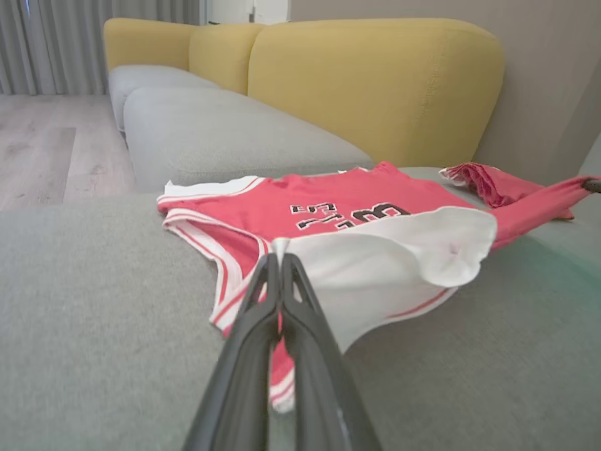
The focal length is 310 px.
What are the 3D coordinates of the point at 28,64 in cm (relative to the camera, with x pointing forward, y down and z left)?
(253.2, -146.3, 244.2)

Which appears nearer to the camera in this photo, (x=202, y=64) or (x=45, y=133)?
(x=45, y=133)

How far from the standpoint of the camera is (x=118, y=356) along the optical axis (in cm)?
17.5

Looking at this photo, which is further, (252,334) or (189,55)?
(189,55)

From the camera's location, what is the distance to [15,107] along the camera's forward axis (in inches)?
85.43

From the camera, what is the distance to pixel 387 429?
171 mm

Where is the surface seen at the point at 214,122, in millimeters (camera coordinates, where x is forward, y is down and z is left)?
(809, -275, 229)

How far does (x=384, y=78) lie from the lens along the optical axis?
841 millimetres

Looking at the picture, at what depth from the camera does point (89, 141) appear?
1.643m

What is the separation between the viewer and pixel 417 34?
2.533 feet

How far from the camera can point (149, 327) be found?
7.73 inches

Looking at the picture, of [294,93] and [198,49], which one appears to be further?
[198,49]

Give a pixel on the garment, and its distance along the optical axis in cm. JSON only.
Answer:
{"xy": [315, 206], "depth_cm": 37.8}

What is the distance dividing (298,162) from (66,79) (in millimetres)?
3264

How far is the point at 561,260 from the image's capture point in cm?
37.9

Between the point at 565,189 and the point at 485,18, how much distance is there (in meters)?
0.801

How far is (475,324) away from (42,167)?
1698 mm

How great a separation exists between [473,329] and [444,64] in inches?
27.33
